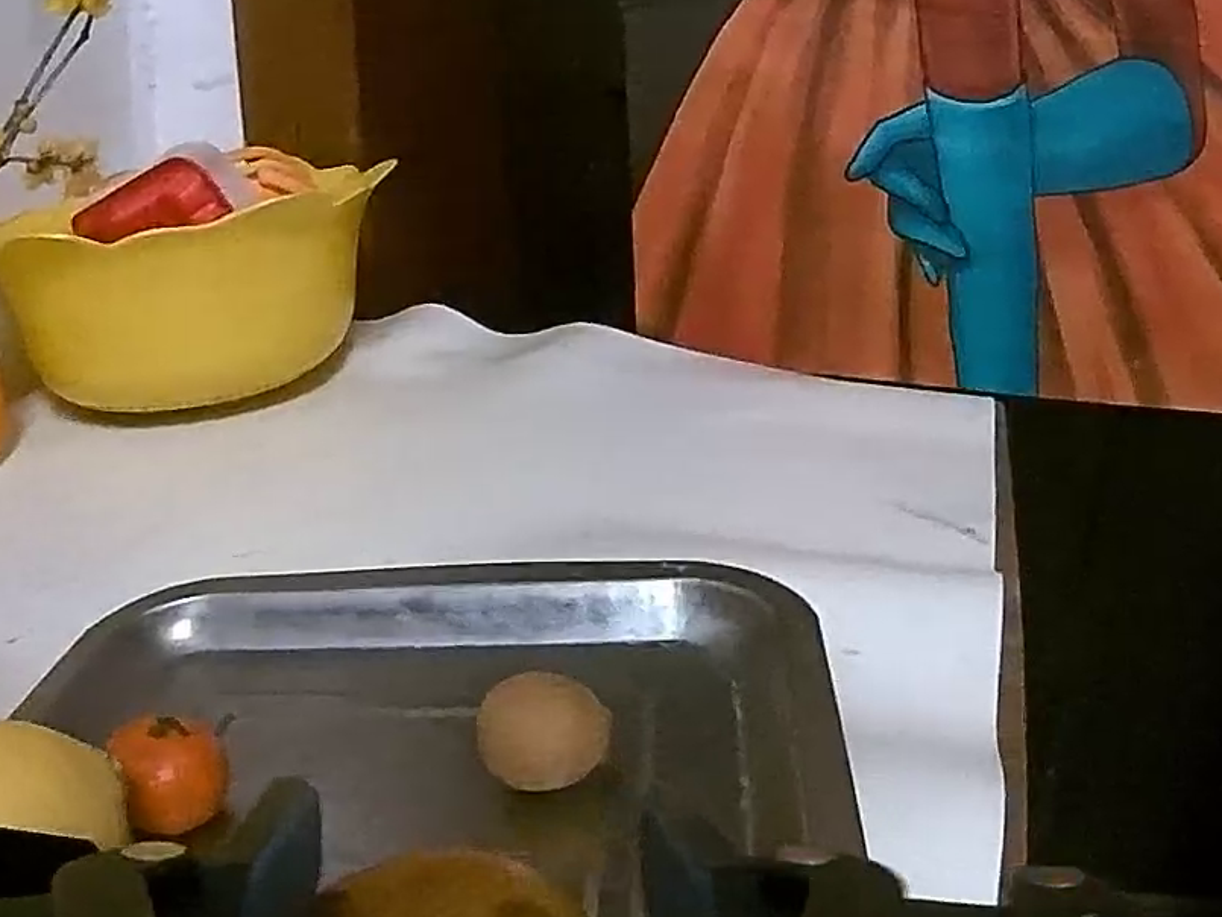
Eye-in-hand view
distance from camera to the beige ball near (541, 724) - 0.246 metres
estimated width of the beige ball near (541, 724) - 0.030 metres
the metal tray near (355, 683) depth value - 0.304 metres
